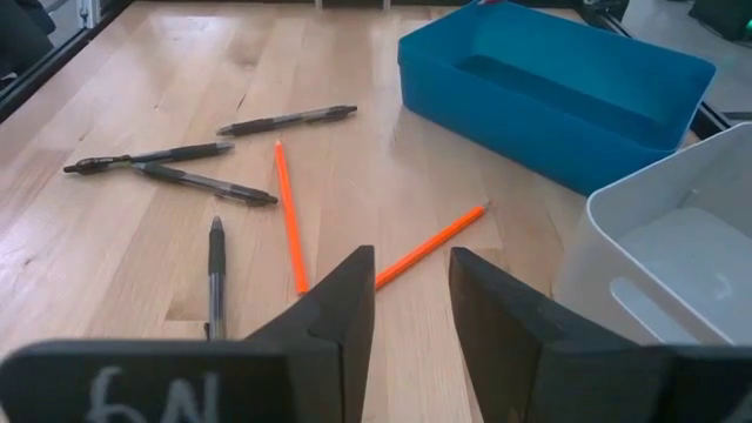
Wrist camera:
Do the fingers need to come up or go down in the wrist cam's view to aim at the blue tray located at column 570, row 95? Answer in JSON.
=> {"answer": "up"}
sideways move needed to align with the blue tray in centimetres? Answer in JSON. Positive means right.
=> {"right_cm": 21.5}
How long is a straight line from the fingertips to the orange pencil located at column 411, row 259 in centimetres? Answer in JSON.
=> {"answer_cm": 17.1}
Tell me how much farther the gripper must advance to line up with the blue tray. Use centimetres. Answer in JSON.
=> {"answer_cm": 36.2}
